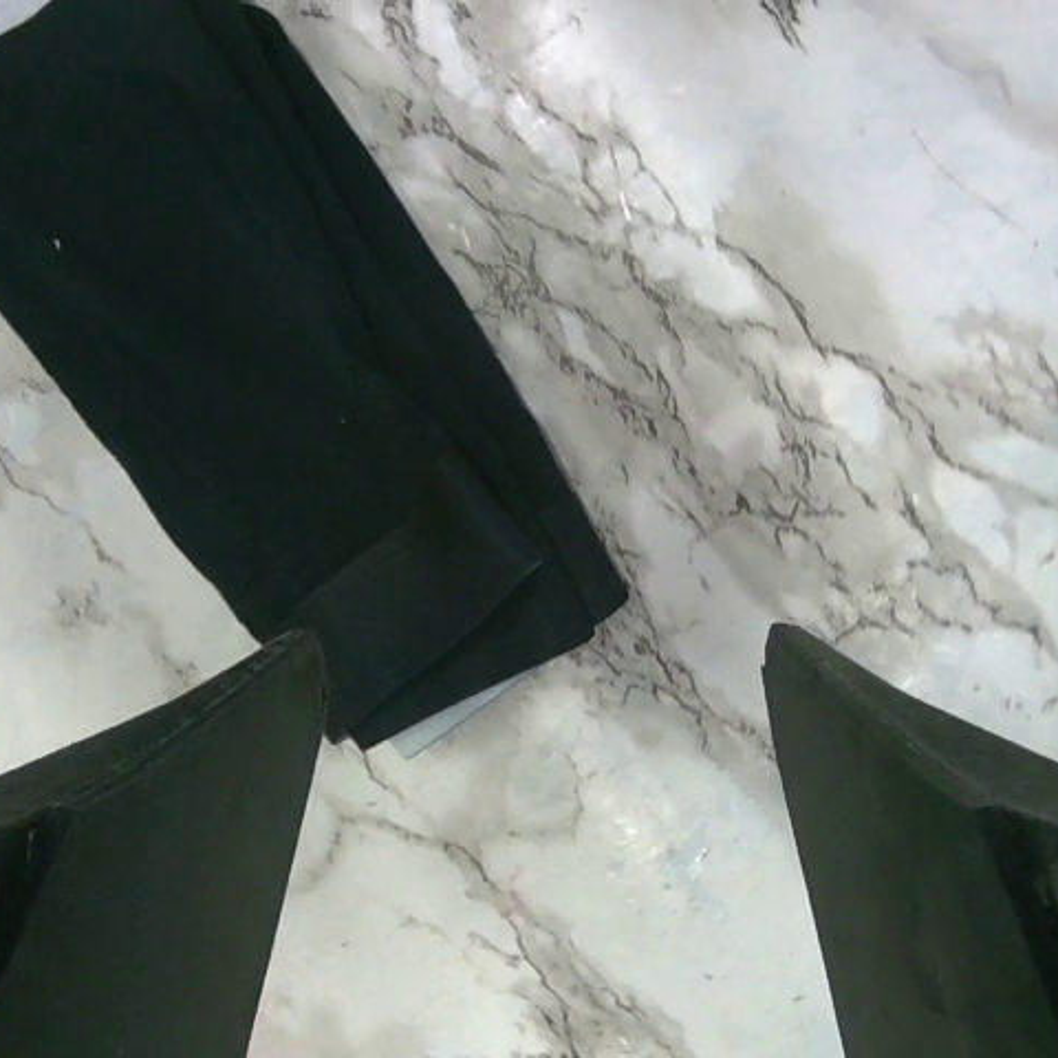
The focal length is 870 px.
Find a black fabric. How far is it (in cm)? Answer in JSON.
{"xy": [142, 175], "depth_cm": 19.3}
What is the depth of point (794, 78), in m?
0.20
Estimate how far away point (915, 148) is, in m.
0.20
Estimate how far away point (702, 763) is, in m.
0.22
